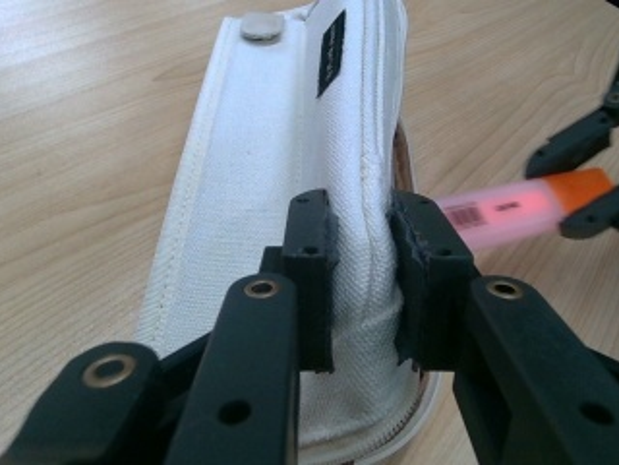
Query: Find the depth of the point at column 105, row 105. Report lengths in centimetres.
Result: 23.1 centimetres
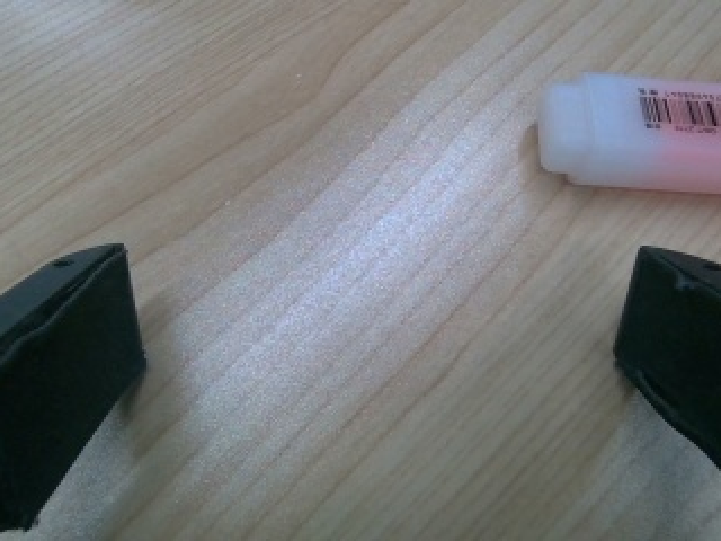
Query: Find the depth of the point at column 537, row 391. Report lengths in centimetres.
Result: 9.4 centimetres
